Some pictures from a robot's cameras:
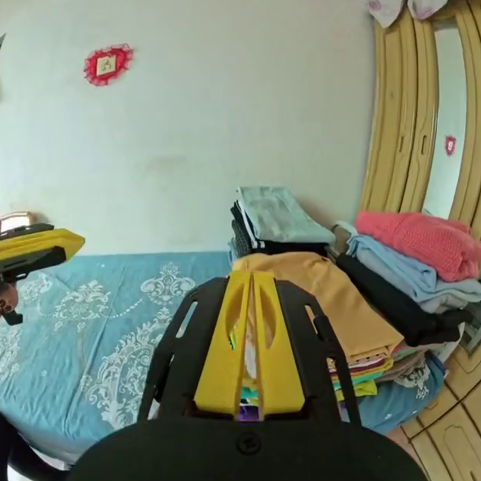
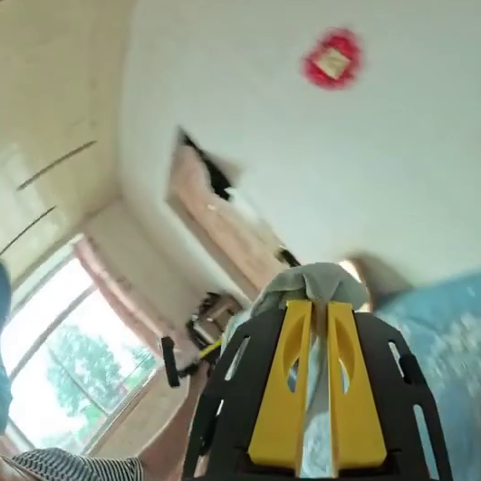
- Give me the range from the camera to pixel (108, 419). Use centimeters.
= 342.0
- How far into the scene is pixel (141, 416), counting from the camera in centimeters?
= 350.9
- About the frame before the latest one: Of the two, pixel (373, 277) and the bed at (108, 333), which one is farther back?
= bed at (108, 333)
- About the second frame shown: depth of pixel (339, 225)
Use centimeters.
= 159.2
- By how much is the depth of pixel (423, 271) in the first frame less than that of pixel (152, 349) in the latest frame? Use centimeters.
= 350.5
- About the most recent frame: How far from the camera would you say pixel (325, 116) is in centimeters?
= 128.7
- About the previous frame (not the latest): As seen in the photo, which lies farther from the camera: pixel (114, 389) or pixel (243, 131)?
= pixel (243, 131)
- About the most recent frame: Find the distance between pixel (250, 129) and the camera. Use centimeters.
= 173.6
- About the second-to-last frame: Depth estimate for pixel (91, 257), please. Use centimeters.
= 138.2
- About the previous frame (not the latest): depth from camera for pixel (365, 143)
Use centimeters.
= 137.6
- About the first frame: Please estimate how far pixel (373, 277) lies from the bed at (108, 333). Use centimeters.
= 108.1
